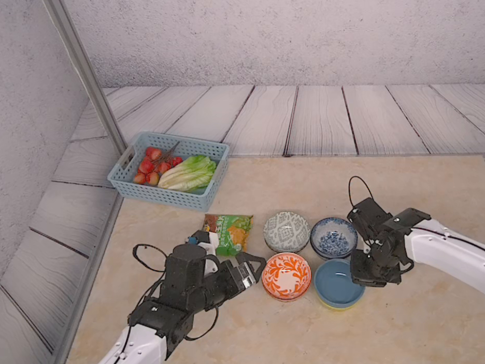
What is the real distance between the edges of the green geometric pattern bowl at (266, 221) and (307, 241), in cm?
11.5
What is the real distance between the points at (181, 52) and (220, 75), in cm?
11.5
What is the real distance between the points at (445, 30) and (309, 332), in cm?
79.4
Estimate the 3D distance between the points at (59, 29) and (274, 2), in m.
0.51
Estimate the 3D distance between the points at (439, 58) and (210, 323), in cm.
84.6
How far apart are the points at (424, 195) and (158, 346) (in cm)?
85.1
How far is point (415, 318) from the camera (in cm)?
90.3
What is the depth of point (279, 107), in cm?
113.7
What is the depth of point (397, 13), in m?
0.94
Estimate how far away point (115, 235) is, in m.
1.06
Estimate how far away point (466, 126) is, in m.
1.19
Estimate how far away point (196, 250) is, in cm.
66.8
